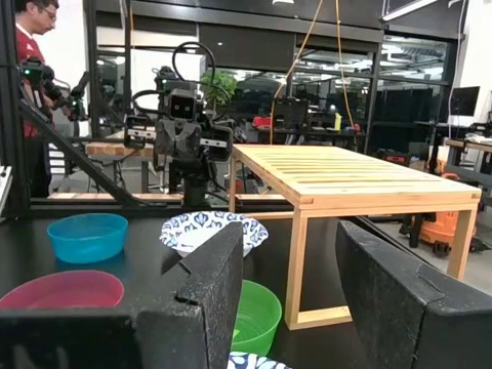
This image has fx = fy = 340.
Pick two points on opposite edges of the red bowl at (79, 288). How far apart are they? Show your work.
Physical size ~ 12.0 cm
Edge pixels: (11, 291), (123, 289)
Size in the image = sqrt((123 - 11)**2 + (291 - 289)**2) = 112 px
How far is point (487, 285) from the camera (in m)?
2.219
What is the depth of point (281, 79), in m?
4.386
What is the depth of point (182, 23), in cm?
408.7
